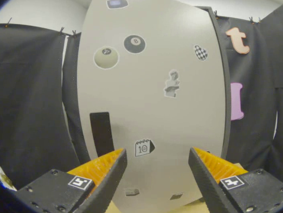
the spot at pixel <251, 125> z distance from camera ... 28.3 inches.
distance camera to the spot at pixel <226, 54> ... 28.5 inches.
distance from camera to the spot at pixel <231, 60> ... 28.4 inches.
